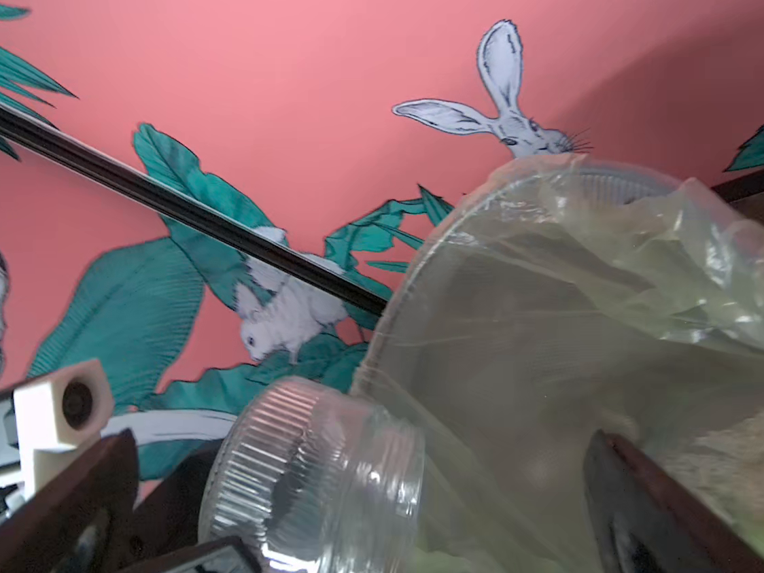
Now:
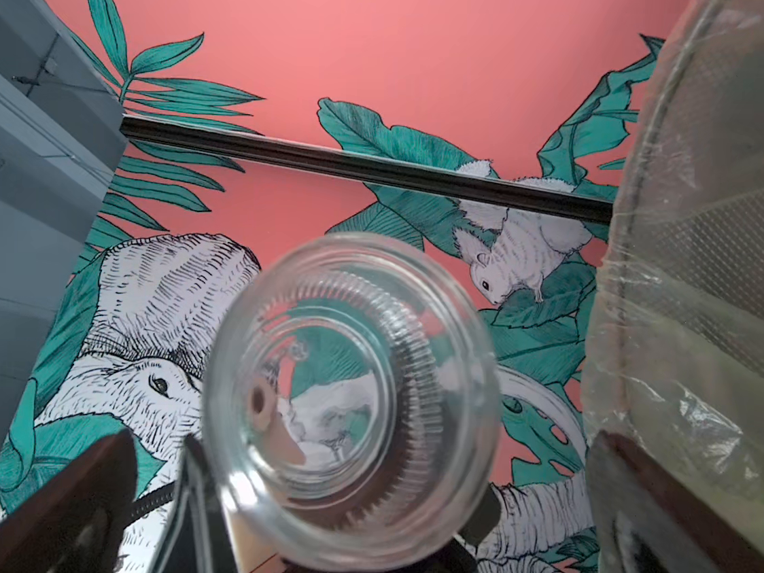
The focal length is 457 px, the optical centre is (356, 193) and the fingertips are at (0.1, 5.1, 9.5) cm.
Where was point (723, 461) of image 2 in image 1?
[405, 520]
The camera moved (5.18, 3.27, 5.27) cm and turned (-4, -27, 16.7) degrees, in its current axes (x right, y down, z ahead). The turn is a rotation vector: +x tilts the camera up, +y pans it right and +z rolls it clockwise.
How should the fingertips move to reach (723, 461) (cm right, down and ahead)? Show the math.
Match in image 1: (405, 520)
Lens distortion: small, but non-square pixels can throw off triangulation
Estimated depth ≈ 18.4 cm
Right of the camera ≈ 14.8 cm
Down from the camera ≈ 10.1 cm
Offset = (right, down, depth) − fingertips = (14.8, 10.1, 18.4) − (0.1, 5.1, 9.5) = (14.7, 5.0, 8.9) cm
If I closed now, would that point be between the fingertips? no
